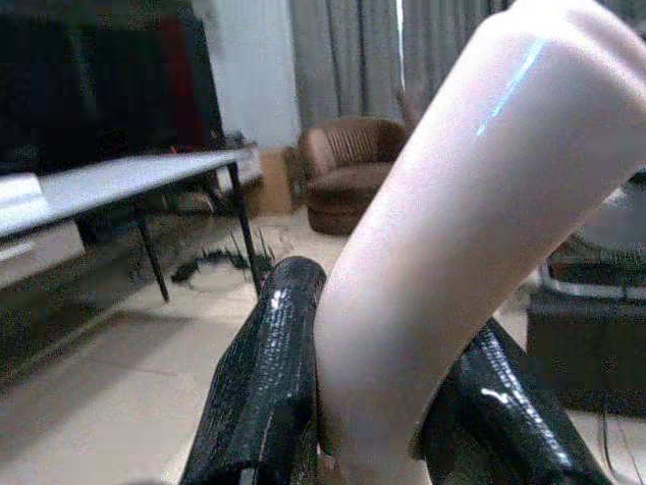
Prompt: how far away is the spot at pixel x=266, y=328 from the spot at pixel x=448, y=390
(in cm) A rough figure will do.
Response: 3 cm.

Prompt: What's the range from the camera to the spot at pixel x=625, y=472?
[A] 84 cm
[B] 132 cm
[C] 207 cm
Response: A

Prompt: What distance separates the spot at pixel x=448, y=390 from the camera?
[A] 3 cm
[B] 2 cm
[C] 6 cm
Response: C

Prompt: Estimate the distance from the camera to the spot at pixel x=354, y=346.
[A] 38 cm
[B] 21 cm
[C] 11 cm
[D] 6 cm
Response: D

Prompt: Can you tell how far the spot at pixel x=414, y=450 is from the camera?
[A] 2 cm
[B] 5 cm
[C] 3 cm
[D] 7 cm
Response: D

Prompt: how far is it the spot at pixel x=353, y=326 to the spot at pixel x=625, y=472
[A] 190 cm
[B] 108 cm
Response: B

